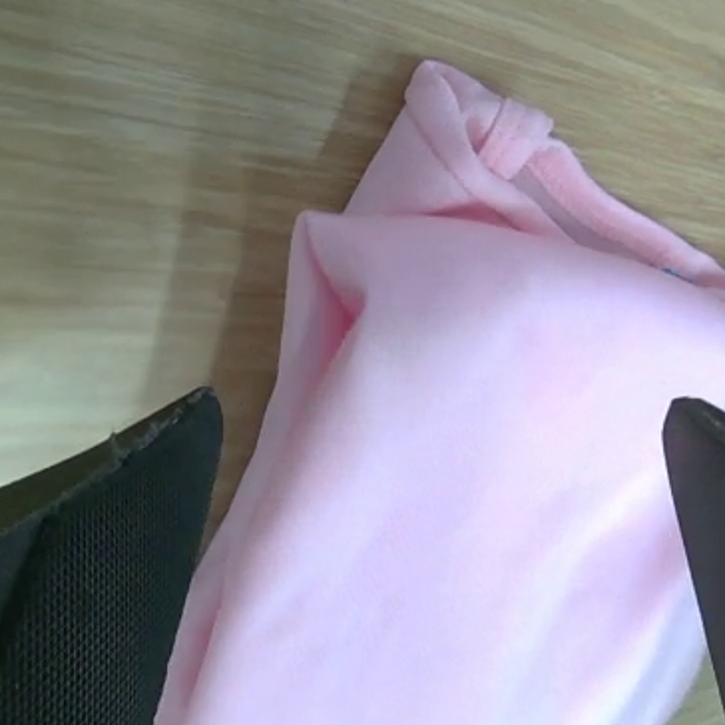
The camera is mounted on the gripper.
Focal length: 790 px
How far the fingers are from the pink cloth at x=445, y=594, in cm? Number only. 8.1
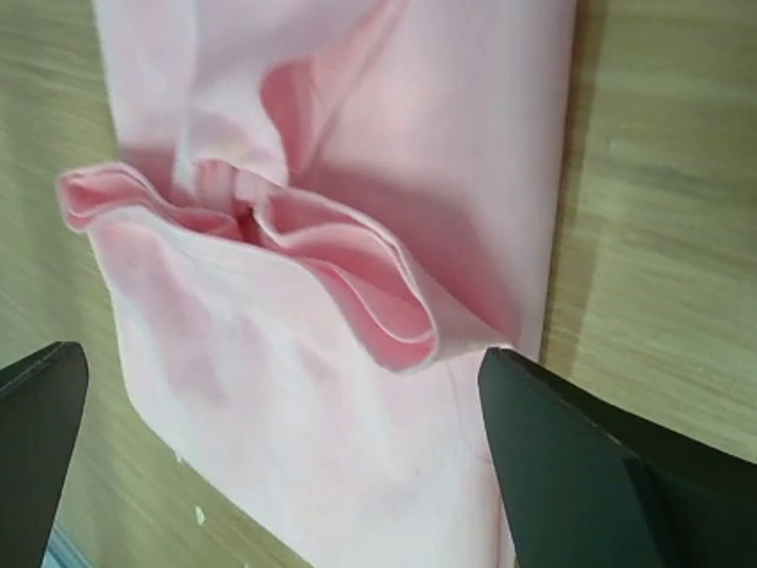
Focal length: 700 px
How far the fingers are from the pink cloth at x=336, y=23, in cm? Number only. 12.4
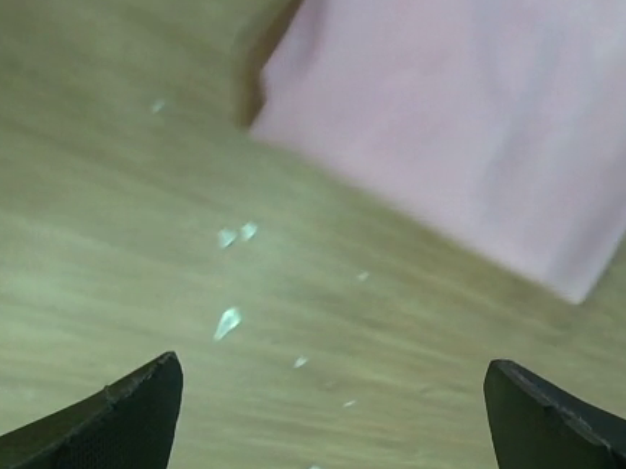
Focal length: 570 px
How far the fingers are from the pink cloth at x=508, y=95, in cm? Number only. 16.5
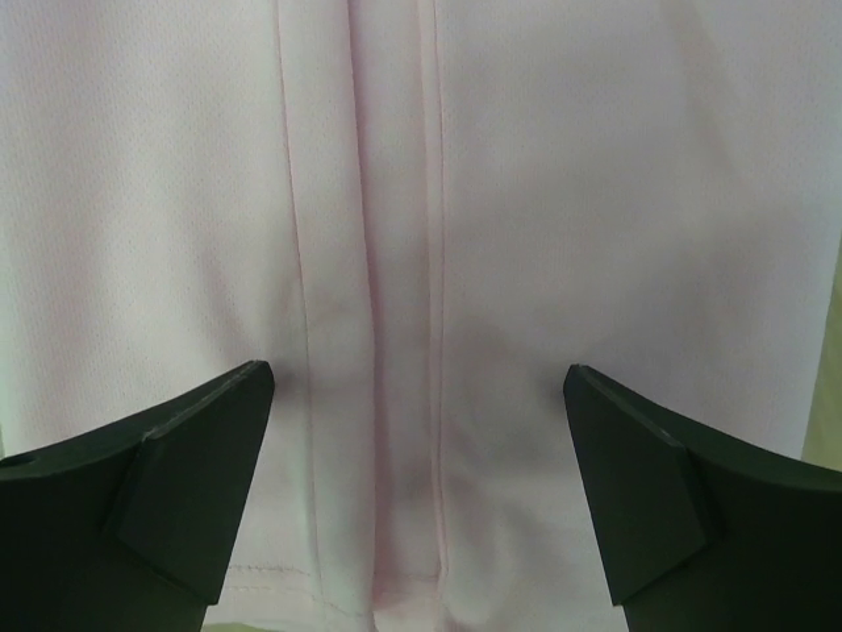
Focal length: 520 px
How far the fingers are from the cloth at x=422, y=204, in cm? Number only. 4.9
